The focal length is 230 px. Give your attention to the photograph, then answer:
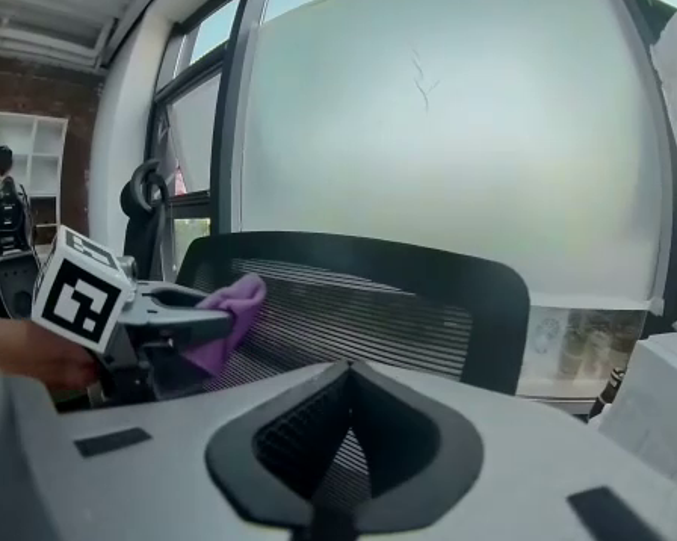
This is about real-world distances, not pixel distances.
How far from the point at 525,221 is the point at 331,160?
678 millimetres

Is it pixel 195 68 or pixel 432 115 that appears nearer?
pixel 432 115

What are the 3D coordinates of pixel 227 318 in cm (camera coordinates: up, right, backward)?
(-5.6, -12.9, -25.1)

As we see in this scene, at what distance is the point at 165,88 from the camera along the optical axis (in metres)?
1.096

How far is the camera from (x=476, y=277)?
0.527 ft

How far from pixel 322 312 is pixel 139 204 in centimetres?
63.6

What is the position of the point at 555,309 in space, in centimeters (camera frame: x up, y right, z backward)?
(-13.9, 68.1, -54.9)

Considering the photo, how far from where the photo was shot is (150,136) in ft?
3.981

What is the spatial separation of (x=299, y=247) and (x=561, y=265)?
0.762 meters

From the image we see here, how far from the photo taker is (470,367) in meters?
0.153

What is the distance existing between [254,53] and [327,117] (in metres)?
0.649

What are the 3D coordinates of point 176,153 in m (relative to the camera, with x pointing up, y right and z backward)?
(0.828, -1.205, -1.351)

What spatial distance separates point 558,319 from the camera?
0.602m

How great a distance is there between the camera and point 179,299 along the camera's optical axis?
252 mm

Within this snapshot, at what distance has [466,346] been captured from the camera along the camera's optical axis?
159 mm

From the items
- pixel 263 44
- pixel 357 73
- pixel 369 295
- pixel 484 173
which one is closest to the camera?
pixel 369 295

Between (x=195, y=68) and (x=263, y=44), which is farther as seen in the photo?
(x=195, y=68)

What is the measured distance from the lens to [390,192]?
70.7 centimetres

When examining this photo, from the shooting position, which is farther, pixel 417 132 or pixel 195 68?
pixel 195 68

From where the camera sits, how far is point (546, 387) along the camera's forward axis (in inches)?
25.17

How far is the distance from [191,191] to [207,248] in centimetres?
130.9

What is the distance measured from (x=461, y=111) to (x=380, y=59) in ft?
1.182

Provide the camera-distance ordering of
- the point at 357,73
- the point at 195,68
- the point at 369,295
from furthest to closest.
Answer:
the point at 195,68, the point at 357,73, the point at 369,295
